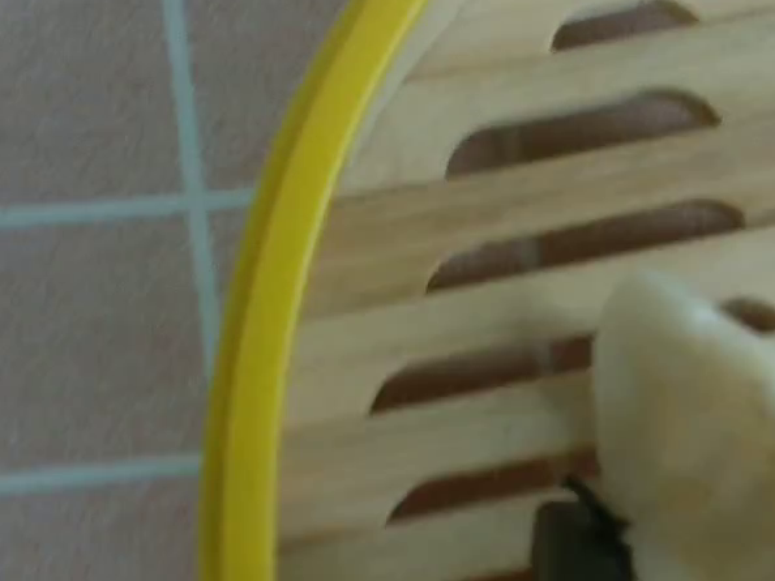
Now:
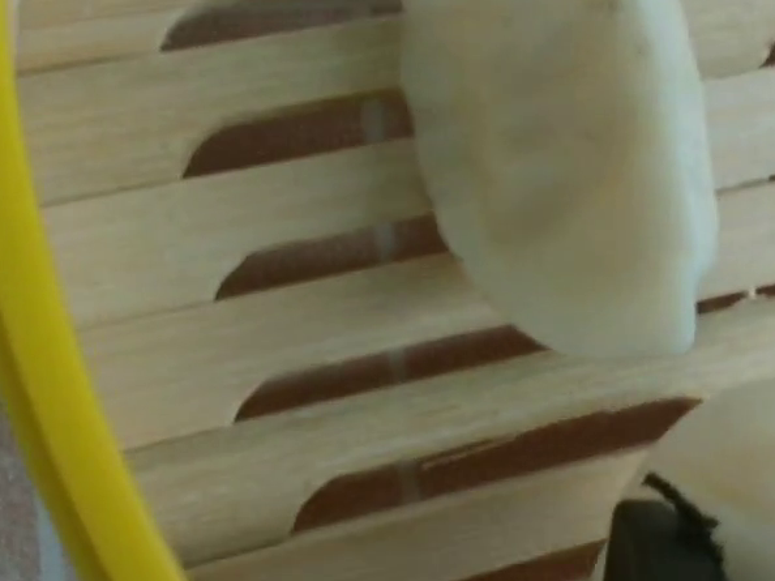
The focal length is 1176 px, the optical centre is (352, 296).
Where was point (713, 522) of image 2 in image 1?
on the gripper
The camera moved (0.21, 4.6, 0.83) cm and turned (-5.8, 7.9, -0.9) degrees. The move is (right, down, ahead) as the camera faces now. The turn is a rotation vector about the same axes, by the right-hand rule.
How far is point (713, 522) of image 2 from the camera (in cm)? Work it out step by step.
In image 1: it moves with the camera, so can't triangulate
Depth by eye ≈ 10.8 cm
